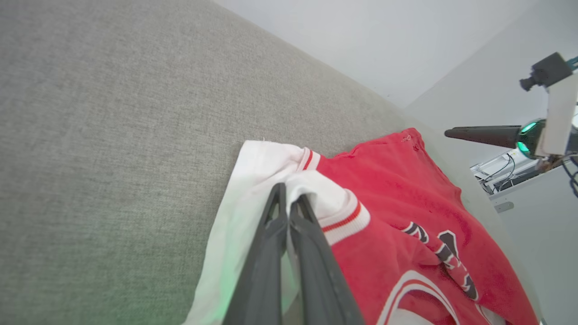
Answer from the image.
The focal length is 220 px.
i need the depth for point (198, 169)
around 14.6 centimetres
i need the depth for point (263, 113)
around 20.4 centimetres
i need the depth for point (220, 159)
around 15.7 centimetres
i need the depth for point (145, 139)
around 13.7 centimetres
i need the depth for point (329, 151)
around 22.4 centimetres
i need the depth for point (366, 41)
around 55.6 centimetres
